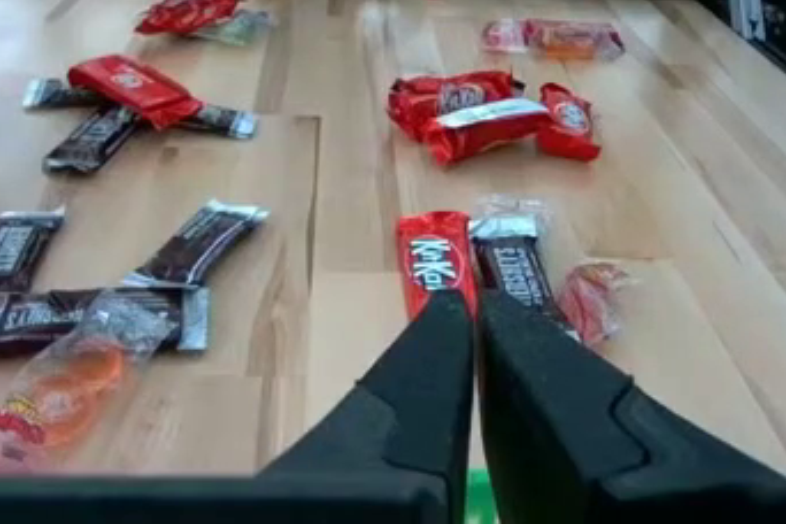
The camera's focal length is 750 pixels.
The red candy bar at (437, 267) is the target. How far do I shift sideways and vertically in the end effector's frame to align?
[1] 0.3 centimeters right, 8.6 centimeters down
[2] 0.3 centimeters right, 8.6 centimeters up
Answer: 1
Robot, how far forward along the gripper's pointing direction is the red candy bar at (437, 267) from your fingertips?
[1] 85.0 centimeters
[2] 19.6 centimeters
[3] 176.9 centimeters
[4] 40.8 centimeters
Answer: 2
